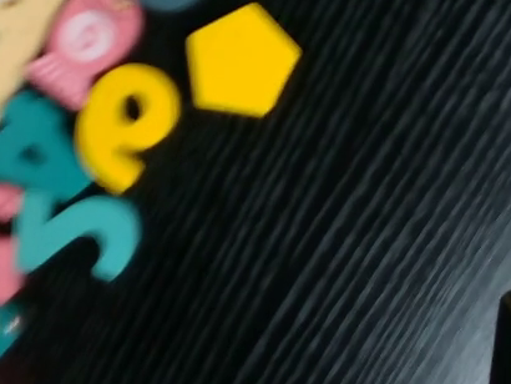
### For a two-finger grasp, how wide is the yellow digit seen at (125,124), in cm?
2.7 centimetres

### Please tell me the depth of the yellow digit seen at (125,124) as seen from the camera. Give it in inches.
9.8 inches

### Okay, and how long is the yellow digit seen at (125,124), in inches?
1.6 inches

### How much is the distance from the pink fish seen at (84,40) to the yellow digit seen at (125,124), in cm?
3.0 centimetres

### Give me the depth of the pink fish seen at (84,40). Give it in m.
0.246 metres

